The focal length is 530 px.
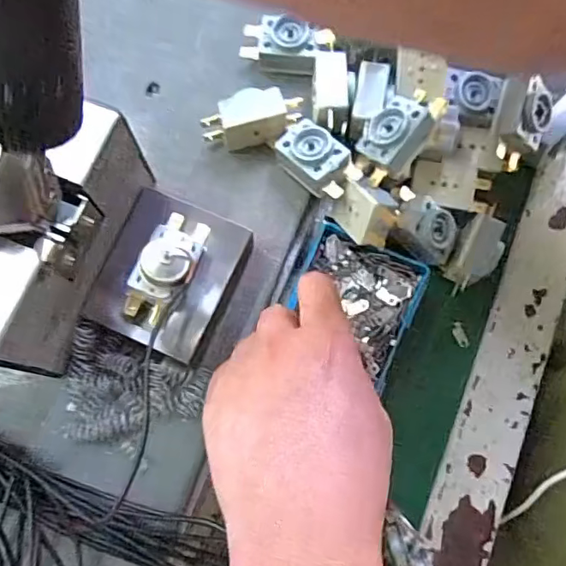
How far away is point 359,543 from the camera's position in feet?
0.61

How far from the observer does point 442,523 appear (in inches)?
11.81

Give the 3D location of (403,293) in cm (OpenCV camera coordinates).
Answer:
(7.2, 0.6, 31.8)

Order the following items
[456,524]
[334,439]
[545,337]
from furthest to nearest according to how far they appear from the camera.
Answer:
[545,337] > [456,524] > [334,439]

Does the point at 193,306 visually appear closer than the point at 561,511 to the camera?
Yes

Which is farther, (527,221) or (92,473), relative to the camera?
(527,221)

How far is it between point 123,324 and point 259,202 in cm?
11.0

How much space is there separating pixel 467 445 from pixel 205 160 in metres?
0.23

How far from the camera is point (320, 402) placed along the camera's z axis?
208mm

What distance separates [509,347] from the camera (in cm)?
32.9

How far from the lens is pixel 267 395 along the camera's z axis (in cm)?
21.2

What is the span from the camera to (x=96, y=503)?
0.27 meters

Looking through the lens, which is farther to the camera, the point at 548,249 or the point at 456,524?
the point at 548,249

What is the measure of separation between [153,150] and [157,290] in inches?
4.19

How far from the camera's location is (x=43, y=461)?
275 mm

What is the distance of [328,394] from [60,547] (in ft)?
0.54

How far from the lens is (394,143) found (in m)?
0.30

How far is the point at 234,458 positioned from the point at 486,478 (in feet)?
0.58

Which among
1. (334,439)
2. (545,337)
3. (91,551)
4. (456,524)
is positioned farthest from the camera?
(545,337)

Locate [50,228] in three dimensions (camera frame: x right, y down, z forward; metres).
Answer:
(-0.105, -0.025, 0.233)

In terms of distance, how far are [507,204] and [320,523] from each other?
0.823 ft

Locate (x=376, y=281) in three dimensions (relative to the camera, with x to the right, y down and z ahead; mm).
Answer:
(56, -1, 322)

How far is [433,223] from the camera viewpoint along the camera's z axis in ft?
1.06
